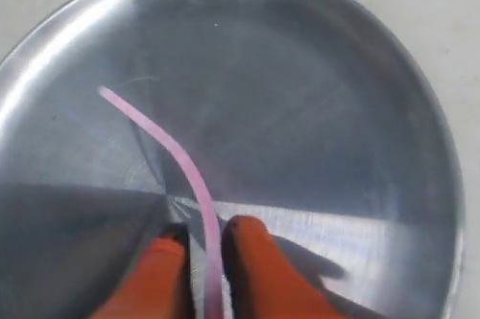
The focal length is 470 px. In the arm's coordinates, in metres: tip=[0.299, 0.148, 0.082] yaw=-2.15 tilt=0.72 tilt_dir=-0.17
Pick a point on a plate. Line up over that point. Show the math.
Plate: at (305, 116)
Going straight down, the gripper lands at: (277, 267)
Offset right in the image ≈ 0.016 m
Offset up in the image ≈ 0.074 m
Image right, in the arm's axes = (cos(yaw), sin(yaw)) = (cos(-2.15), sin(-2.15)) = (-0.547, -0.837)
Image up, in the arm's axes = (-sin(yaw), cos(yaw)) = (0.837, -0.547)
Move = offset right × image right + offset up × image up = 0.016 × (-0.547, -0.837) + 0.074 × (0.837, -0.547) = (0.053, -0.054) m
Goal = tip + move = (0.299, 0.148) + (0.053, -0.054) = (0.352, 0.094) m
Distance to move = √(0.053² + (-0.054)²) = 0.076 m
Lined up already (within 0.02 m)? 0.076 ≥ 0.02, so no
